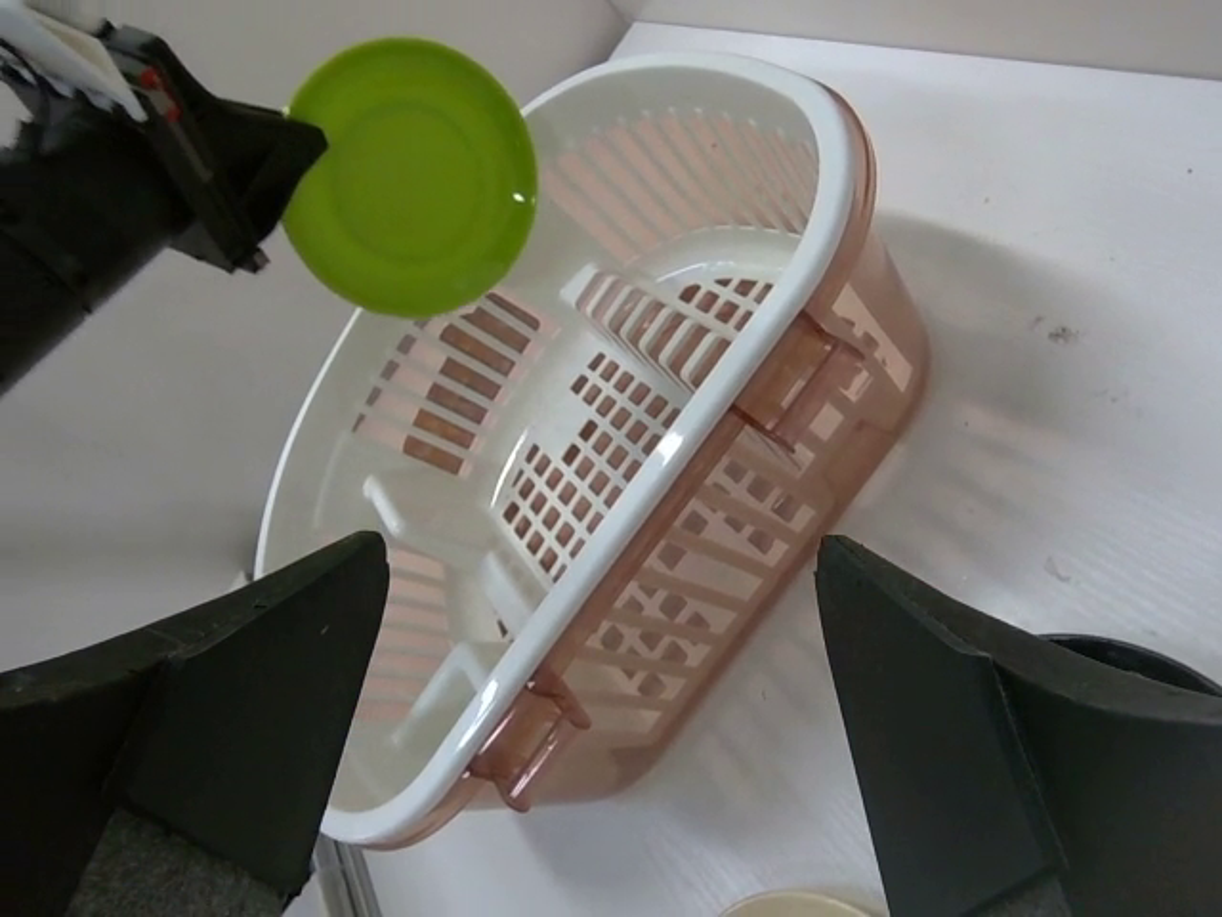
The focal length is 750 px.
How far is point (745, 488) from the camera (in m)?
0.31
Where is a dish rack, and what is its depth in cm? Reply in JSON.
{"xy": [600, 459], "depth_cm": 52.8}
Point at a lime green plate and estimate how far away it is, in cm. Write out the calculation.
Location: (413, 214)
Opposite edges: (406, 316), (416, 41)
Apparent size = √((416 − 406)² + (316 − 41)²) = 275 px
True size ≈ 14.8 cm
Depth = focal length × true size ÷ apparent size = 750 × 14.8 ÷ 275 = 40.4 cm
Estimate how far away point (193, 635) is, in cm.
9.0
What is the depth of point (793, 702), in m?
0.39
